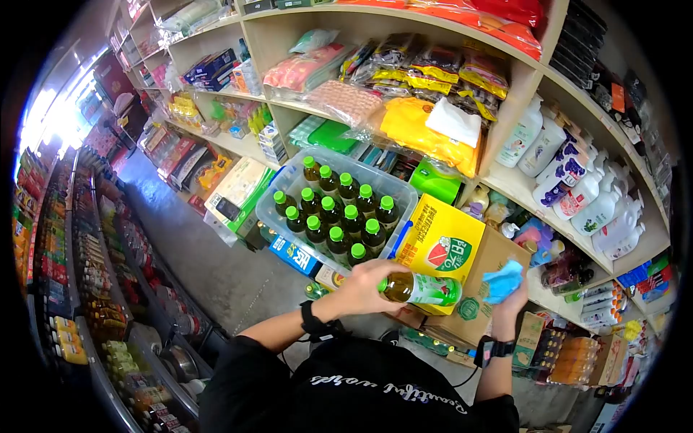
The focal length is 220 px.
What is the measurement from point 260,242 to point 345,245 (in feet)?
2.380

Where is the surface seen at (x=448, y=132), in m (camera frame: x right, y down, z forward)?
(0.257, -0.218, 0.506)

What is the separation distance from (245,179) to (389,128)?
0.729 m

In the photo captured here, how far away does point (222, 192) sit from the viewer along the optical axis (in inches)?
37.45

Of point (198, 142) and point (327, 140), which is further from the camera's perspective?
point (198, 142)

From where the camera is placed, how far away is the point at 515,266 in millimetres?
352

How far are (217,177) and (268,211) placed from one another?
74.6cm

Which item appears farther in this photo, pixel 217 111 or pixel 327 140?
pixel 217 111

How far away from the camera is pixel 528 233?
2.066 feet

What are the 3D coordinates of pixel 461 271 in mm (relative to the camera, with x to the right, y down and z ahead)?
(280, 138, 490)

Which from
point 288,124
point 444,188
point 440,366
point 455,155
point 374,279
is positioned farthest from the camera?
point 440,366

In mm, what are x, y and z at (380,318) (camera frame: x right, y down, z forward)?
(219, 719, 1436)

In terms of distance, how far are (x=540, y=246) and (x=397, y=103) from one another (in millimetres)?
728

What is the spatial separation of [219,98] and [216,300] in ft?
4.809

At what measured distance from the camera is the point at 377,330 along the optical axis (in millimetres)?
1316

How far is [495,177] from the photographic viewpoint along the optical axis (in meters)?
0.541

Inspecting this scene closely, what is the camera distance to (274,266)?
152.2 centimetres

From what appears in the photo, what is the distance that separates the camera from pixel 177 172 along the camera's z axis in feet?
4.157

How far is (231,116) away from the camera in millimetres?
1145

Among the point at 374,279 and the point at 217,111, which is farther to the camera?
the point at 217,111

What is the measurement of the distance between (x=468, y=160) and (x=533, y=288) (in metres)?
0.720

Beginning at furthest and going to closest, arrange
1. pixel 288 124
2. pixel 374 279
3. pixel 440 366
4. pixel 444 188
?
pixel 440 366, pixel 288 124, pixel 444 188, pixel 374 279

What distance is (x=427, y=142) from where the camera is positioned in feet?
1.762
